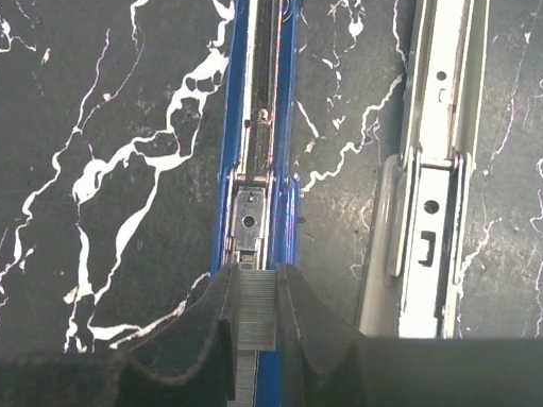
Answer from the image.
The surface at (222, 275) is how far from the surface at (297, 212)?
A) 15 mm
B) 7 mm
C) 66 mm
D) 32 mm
C
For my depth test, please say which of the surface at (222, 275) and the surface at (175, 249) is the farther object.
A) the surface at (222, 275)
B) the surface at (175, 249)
B
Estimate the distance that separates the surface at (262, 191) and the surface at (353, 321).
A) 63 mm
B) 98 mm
A
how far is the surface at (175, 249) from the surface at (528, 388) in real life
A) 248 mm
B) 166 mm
B
